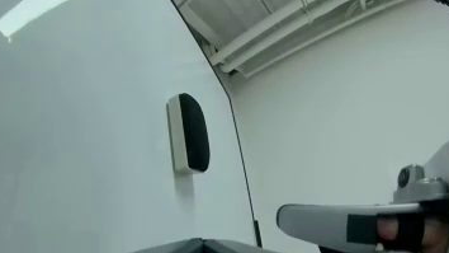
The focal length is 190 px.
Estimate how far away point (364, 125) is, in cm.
117.7
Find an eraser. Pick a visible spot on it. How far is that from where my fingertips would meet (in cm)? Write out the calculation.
Where the fingertips would meet: at (216, 238), depth ≈ 11.0 cm
Eraser: at (188, 134), depth ≈ 25.1 cm
Forward = object depth − fingertip depth = 25.1 − 11.0 = 14.1 cm
Right of the fingertips ≈ -2.8 cm
Down from the fingertips ≈ -7.6 cm
Distance = √(forward² + right² + down²) = √(14.1² + (-2.8)² + (-7.6)²) = 16.3 cm
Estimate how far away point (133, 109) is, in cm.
20.9
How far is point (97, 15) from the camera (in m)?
0.18
